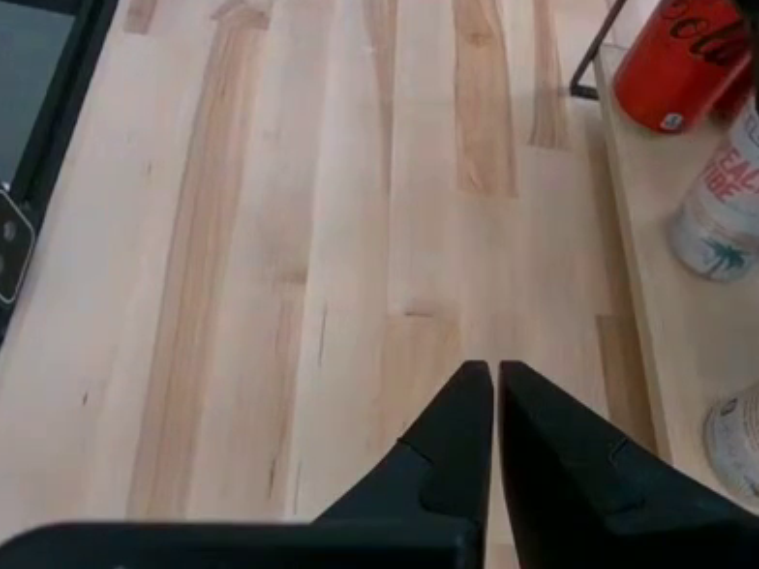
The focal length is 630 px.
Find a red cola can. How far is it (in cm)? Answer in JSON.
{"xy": [688, 51], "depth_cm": 35.8}
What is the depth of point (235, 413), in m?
0.313
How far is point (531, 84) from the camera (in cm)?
48.0
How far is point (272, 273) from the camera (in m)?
0.353
